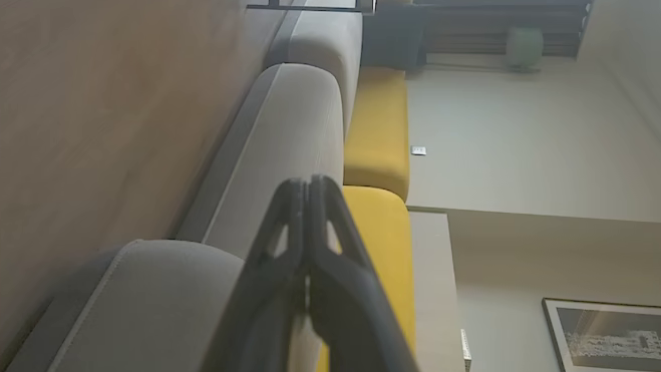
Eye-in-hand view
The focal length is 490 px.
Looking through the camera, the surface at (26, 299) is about 73 centimeters away.
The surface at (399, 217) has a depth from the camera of 215 centimeters.
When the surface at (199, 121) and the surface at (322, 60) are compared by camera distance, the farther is the surface at (322, 60).
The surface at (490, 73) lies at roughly 406 centimeters from the camera.
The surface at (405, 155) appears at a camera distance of 250 centimeters.
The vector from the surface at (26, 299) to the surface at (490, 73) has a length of 394 centimeters.
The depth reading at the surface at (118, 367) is 62 centimeters.
